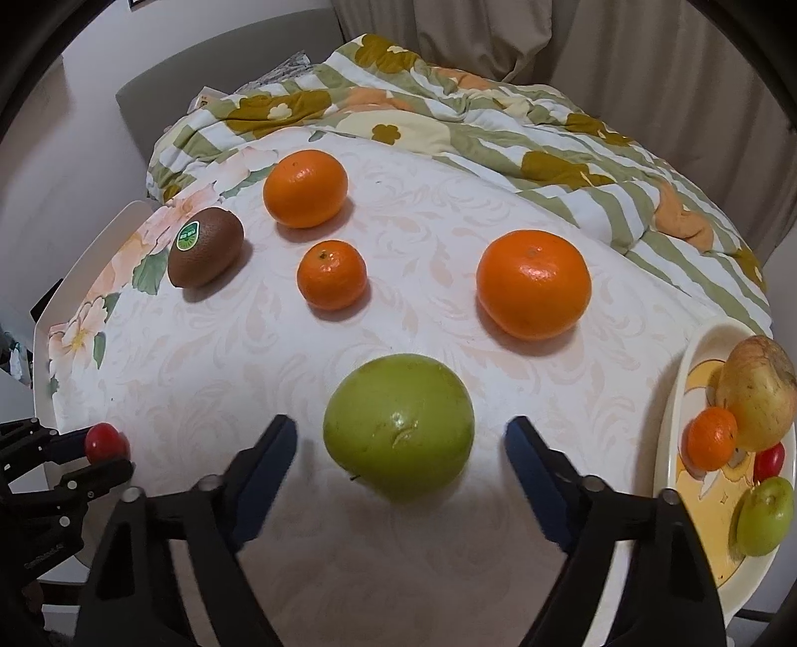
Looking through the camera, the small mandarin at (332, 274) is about 14.4 centimetres away.
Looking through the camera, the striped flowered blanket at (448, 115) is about 64.0 centimetres away.
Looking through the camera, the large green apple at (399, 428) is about 8.9 centimetres away.
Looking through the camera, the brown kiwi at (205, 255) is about 15.9 centimetres away.
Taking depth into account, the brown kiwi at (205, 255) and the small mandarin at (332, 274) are 9.3 centimetres apart.
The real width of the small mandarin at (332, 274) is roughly 3.6 centimetres.
